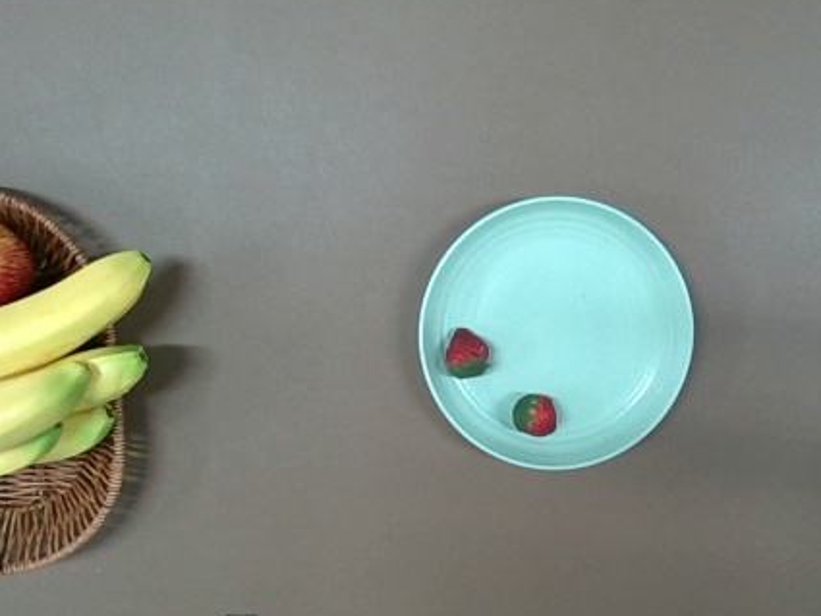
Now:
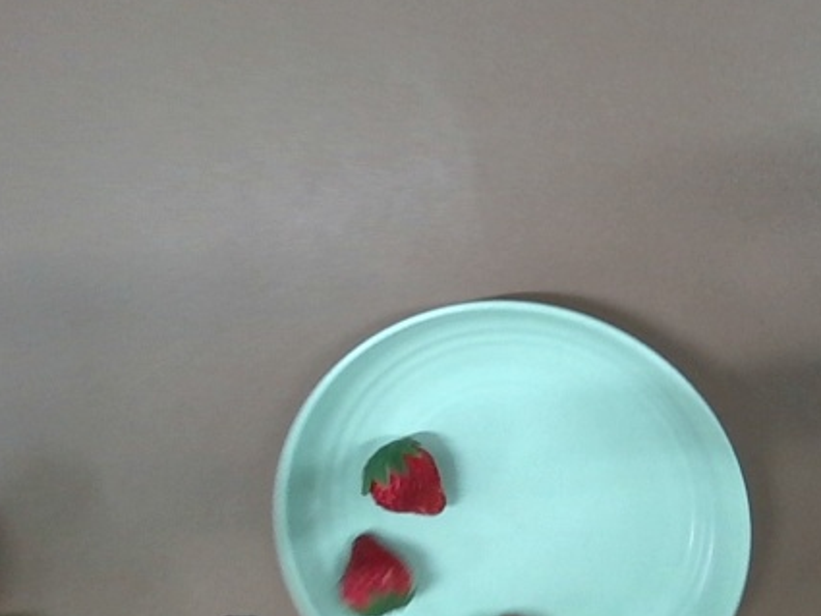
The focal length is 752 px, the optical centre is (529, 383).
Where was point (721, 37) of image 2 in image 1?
[724, 98]
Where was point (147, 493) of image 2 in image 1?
[320, 278]
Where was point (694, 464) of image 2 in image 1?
[664, 319]
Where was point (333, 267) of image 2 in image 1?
[486, 164]
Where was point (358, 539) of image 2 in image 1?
[459, 329]
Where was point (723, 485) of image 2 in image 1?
[679, 331]
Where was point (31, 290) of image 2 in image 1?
[286, 130]
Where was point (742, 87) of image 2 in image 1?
[729, 126]
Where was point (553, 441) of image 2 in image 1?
[588, 293]
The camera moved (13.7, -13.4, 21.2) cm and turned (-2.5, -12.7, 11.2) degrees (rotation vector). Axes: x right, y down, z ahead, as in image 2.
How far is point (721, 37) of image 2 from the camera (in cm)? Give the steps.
Same point in image 1: (724, 98)
Lens distortion: small
Without the rotation = (724, 98) rotated by (2.5, 12.7, -11.2) degrees = (850, -18)
Parallax in x = 850 − 721 = 129 px
Pixels from centre = 850 − 529 = 321 px
Depth = (focal length × move right − pixels from centre × move ahead) / parallax = (752 × 13.7 − 321 × 21.2) / 129 = (10302.4 − 6805.2) / 129 = 3497.2 / 129 = 27.1 cm
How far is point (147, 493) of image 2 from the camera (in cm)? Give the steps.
Same point in image 1: (320, 278)
Lens distortion: small
Without the rotation = (320, 278) rotated by (2.5, 12.7, -11.2) degrees = (471, 274)
Parallax in x = 471 − 147 = 324 px
Pixels from centre = 471 − 529 = -58 px
Depth = (focal length × move right − pixels from centre × move ahead) / parallax = (752 × 13.7 − (-58) × 21.2) / 324 = (10302.4 − (-1229.6)) / 324 = 11532 / 324 = 35.6 cm
